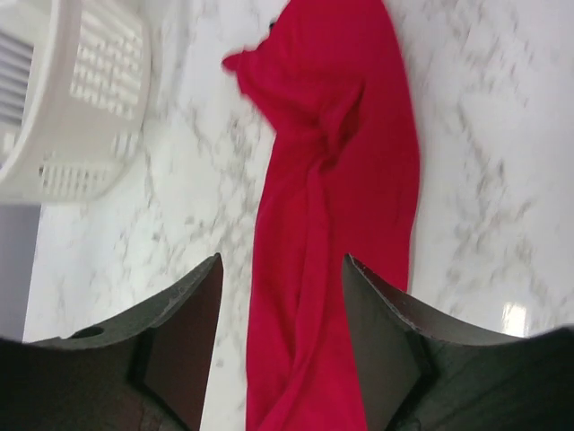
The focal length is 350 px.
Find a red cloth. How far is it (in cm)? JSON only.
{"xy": [326, 78], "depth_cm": 37.2}
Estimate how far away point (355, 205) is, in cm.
36.4
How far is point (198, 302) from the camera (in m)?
0.108
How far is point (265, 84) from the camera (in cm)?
39.1
